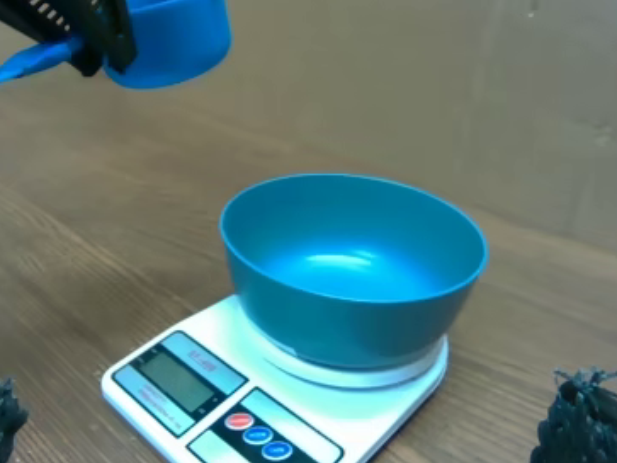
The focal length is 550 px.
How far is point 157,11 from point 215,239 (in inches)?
11.03

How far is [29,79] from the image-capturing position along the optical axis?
1.016m

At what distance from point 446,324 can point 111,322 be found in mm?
240

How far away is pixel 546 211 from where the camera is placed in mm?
618

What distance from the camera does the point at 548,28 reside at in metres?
0.563

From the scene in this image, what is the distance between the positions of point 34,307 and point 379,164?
1.516 ft

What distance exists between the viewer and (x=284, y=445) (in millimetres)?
300

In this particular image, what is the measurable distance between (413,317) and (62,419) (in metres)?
0.212

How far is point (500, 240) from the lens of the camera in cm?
58.7

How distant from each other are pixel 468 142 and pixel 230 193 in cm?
28.3

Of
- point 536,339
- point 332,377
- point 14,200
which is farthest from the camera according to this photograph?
point 14,200

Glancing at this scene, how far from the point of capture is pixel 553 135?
1.940 feet

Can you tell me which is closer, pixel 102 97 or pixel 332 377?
pixel 332 377

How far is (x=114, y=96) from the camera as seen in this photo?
0.966 metres

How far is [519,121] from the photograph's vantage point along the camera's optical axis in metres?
0.607

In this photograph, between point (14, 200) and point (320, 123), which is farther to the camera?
point (320, 123)

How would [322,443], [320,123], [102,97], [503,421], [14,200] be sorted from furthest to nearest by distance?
[102,97] → [320,123] → [14,200] → [503,421] → [322,443]

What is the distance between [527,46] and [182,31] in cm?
42.5

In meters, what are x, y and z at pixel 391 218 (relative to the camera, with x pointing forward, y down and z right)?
(0.418, -0.010, 0.062)

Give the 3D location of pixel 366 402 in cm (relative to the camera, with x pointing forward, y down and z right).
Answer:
(32.7, 9.9, 3.3)

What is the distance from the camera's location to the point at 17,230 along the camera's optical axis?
50.6cm

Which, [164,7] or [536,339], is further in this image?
[536,339]

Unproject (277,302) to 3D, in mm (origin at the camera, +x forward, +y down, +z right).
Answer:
(298, 37, -17)
